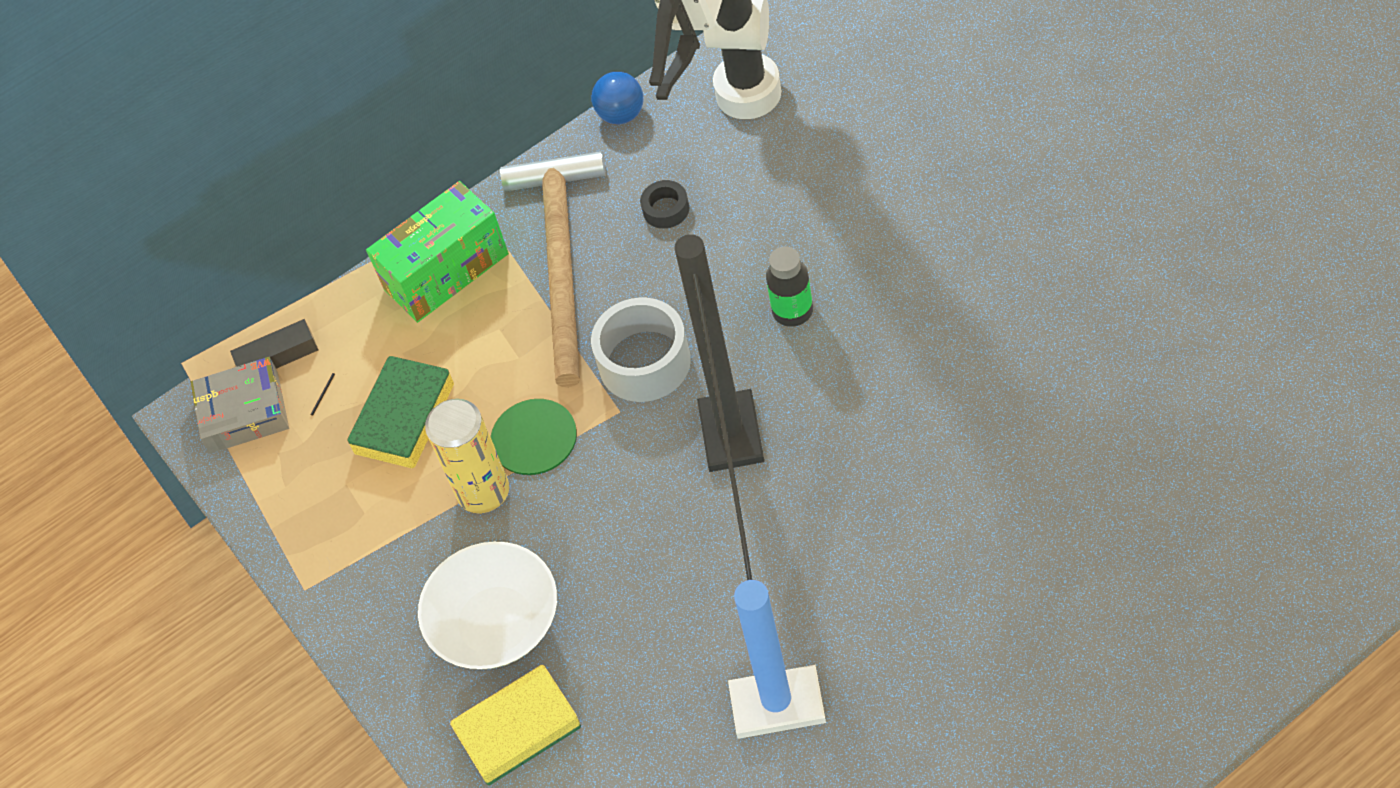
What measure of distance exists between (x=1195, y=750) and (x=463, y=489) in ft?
2.34

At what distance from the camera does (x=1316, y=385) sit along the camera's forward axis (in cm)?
195.3

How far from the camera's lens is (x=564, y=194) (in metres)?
2.17

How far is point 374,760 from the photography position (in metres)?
2.66

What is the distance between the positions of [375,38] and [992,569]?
107.8 cm

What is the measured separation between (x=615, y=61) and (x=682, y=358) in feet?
2.93

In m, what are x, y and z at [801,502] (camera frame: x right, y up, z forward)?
(0.097, -0.104, 1.958)

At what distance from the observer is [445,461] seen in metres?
1.92

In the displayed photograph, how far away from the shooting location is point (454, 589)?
1.94 meters

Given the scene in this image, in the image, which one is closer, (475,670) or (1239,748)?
(1239,748)

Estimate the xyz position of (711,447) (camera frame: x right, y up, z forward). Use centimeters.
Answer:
(1.1, -5.2, 198.6)

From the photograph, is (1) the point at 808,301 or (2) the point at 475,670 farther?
(1) the point at 808,301

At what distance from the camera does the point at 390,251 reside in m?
2.10

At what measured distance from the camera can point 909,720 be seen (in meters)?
1.82

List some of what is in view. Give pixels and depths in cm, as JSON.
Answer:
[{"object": "sponge", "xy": [399, 411], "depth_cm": 204.2}, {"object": "box", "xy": [438, 251], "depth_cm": 208.6}]

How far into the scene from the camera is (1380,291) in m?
2.00

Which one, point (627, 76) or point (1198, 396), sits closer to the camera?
point (1198, 396)

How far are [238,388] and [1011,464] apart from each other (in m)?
0.78
